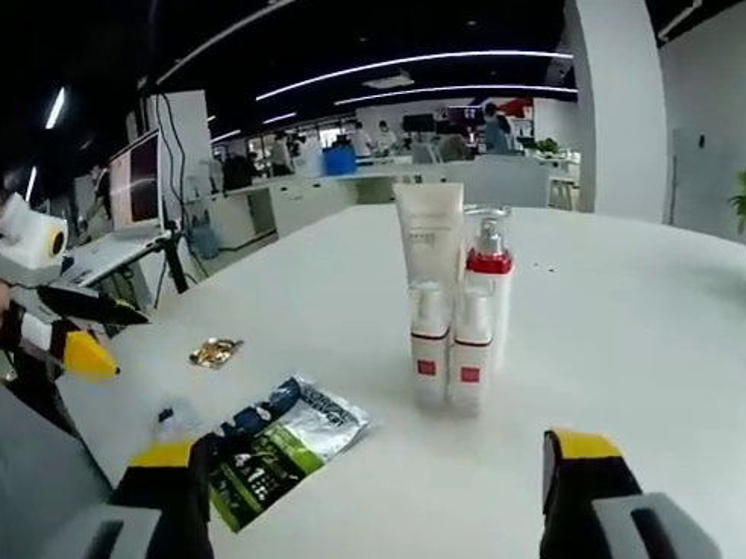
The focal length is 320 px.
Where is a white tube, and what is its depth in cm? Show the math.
Pixel: (429, 208)
Opposite edges: (402, 239), (461, 239)
Apparent size = 461 - 402 = 59 px
True size ~ 5.1 cm
Depth = focal length * true size / apparent size = 320 * 5.1 / 59 = 27.7 cm
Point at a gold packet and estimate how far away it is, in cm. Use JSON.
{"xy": [214, 352], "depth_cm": 39.5}
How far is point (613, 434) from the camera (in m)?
0.201
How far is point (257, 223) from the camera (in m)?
3.819
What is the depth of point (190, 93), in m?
3.521
